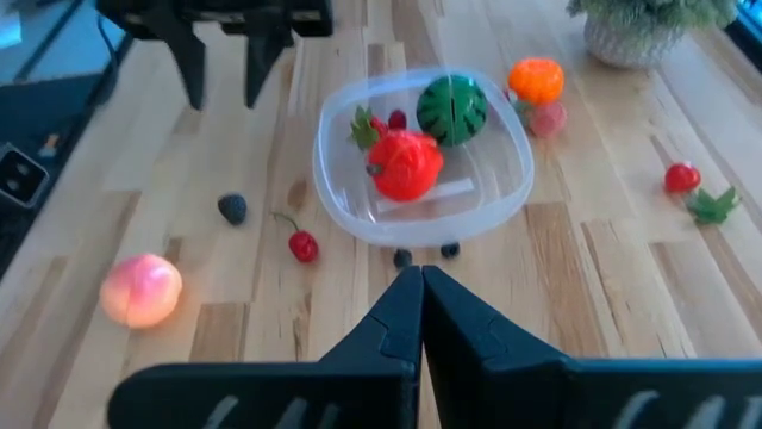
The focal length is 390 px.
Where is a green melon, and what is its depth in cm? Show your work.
Pixel: (450, 112)
Opposite edges: (451, 75), (451, 145)
Apparent size = 145 − 75 = 70 px
Physical size ≈ 6.1 cm
Distance = focal length × physical size / apparent size = 390 × 6.1 / 70 = 34.0 cm
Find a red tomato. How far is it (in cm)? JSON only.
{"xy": [684, 176], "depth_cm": 32.1}
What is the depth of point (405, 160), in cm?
31.0
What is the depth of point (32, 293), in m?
0.32
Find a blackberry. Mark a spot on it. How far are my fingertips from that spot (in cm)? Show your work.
Where the fingertips would meet: pixel (426, 282), depth ≈ 10.9 cm
Blackberry: pixel (231, 203), depth ≈ 33.5 cm
Ahead = object depth − fingertip depth = 33.5 − 10.9 = 22.6 cm
Right of the fingertips ≈ -14.7 cm
Down from the fingertips ≈ -3.0 cm
Straight-line distance = √(ahead² + right² + down²) = √(22.6² + (-14.7)² + (-3.0)²) = 27.1 cm
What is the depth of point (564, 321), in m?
0.28
